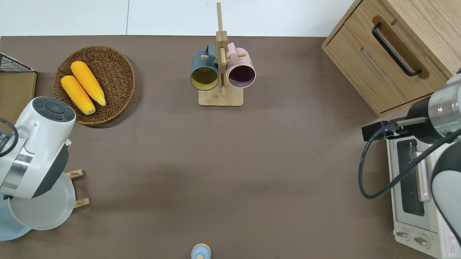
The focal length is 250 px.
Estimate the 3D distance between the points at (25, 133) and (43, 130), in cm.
4.9
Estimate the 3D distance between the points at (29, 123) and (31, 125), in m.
0.009
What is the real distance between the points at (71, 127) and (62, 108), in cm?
3.9
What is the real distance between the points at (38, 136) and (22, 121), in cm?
5.3
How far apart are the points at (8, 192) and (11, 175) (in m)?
0.036
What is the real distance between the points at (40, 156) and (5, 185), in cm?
6.1
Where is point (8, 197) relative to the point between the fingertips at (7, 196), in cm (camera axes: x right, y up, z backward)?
0.9, 0.0, 0.6
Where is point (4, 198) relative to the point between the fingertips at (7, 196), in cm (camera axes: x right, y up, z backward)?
0.5, 0.0, 1.4
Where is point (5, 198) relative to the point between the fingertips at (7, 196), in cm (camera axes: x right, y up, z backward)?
0.7, -0.2, 1.3
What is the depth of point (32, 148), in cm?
41.1
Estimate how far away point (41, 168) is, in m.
0.411
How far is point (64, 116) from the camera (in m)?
0.454
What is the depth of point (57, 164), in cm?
43.5
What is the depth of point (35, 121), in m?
0.426
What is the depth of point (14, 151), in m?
0.395
